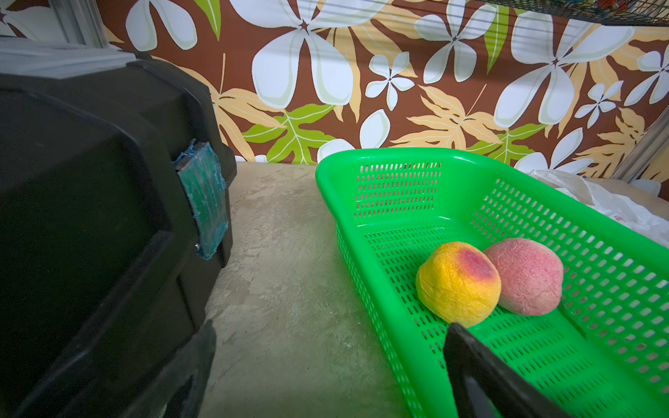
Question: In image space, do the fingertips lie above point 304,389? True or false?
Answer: True.

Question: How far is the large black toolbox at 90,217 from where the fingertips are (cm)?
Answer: The separation between the fingertips and the large black toolbox at 90,217 measures 10 centimeters.

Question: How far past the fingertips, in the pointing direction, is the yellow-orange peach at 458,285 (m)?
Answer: The forward offset of the yellow-orange peach at 458,285 from the gripper's fingertips along the gripper's pointing direction is 0.08 meters.

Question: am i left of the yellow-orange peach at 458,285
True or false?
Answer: True.

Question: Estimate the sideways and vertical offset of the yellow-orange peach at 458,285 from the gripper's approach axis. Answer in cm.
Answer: The sideways and vertical offset from the gripper's axis to the yellow-orange peach at 458,285 is 10 centimeters right and 6 centimeters down.

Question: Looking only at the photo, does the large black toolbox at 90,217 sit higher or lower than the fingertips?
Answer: In the photo, the large black toolbox at 90,217 appears higher than the fingertips.

